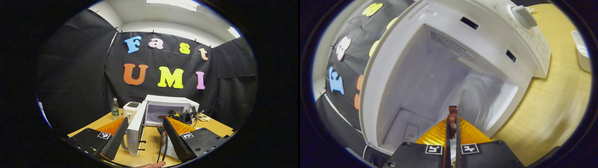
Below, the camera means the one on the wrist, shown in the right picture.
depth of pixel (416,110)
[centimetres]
Around 34.7cm.
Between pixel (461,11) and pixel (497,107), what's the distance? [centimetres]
Around 18.2cm.
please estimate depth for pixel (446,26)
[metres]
About 0.084m from the camera.
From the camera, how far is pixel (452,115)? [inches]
It's roughly 5.6in from the lens.
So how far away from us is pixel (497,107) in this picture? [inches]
6.1in, roughly.
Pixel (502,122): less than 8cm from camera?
no
